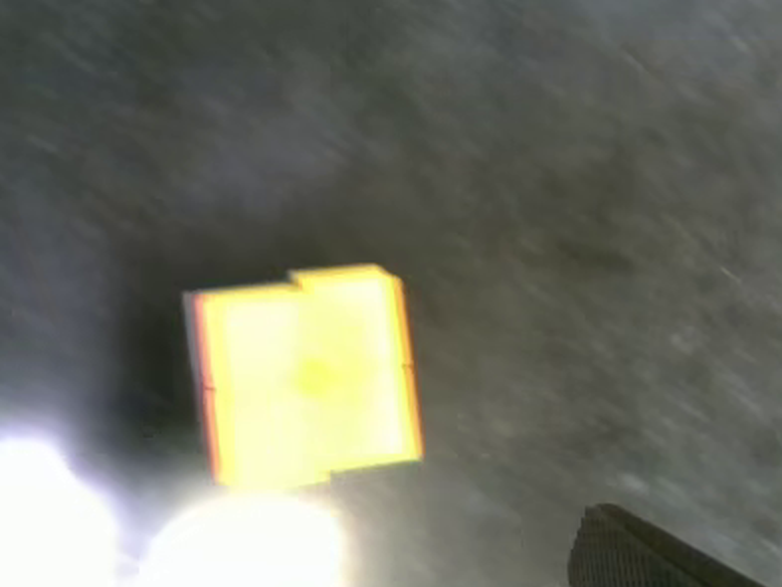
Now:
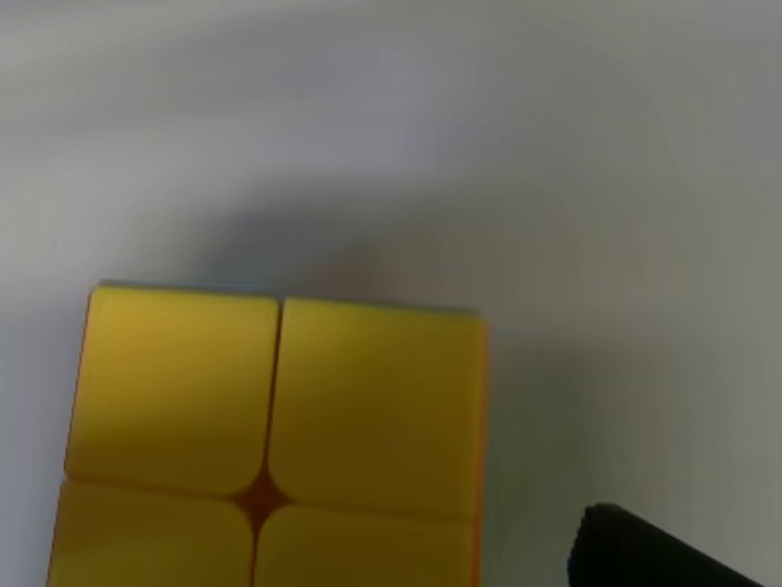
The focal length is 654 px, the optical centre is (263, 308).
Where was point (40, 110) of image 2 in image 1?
out of view
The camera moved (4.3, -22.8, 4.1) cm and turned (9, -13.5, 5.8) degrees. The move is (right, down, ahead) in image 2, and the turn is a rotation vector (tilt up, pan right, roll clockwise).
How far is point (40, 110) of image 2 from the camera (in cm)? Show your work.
In image 1: out of view, so can't triangulate
Estimated depth: about 14.9 cm
